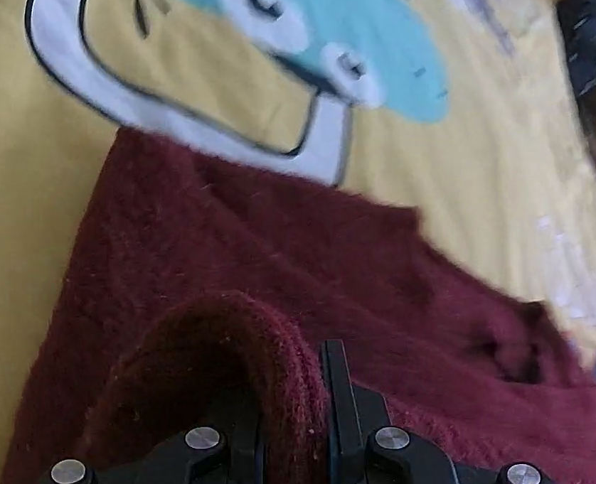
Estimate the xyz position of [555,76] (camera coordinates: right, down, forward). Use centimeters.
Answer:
(75.7, -48.5, 106.0)

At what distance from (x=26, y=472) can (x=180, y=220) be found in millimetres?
128

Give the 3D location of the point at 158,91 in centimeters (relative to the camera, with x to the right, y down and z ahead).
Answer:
(-8.7, -9.4, 25.2)

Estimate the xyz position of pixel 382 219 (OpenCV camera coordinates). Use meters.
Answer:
(0.055, -0.014, 0.280)

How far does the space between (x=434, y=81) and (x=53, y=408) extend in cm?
49.6

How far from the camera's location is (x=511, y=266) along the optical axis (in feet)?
1.318

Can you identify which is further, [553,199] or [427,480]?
[553,199]

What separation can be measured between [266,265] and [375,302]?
0.072 meters

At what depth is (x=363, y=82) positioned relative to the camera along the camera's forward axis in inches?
15.04

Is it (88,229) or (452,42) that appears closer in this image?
(88,229)

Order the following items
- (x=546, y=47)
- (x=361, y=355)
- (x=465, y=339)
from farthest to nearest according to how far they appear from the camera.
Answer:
(x=546, y=47) > (x=465, y=339) > (x=361, y=355)

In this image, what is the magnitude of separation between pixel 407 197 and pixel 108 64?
24.0 cm

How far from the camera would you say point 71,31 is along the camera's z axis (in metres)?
0.233

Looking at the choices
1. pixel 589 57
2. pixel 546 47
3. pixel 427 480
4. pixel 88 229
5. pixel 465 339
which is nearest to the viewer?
pixel 427 480

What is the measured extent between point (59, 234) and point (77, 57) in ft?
0.392

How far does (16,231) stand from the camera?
6.86 inches

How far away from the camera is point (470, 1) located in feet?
2.731

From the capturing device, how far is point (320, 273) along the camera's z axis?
23.1 centimetres

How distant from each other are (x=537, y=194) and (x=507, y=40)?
555 mm

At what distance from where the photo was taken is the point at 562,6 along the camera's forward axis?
1260 millimetres

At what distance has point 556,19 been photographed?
4.040ft

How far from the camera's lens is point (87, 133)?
215 mm
